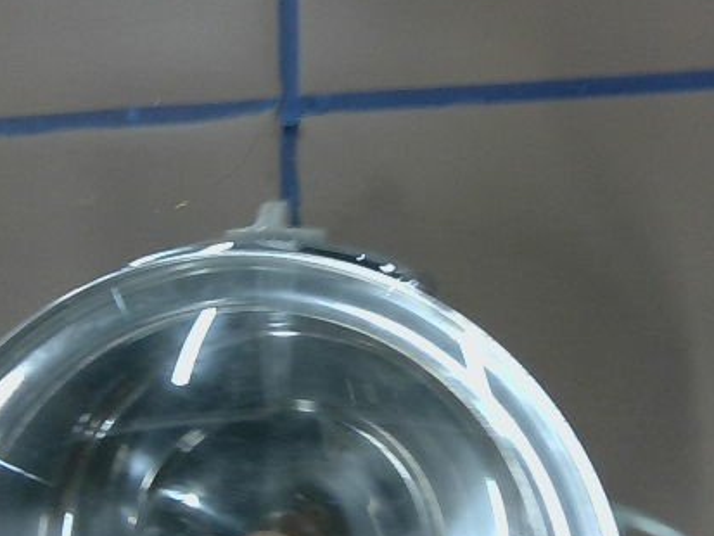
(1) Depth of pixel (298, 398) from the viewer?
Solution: 337 mm
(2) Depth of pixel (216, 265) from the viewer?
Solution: 300 mm
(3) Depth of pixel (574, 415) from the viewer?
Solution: 395 mm
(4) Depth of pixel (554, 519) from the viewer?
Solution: 283 mm
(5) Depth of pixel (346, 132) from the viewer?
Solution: 419 mm
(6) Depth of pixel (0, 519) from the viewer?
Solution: 317 mm
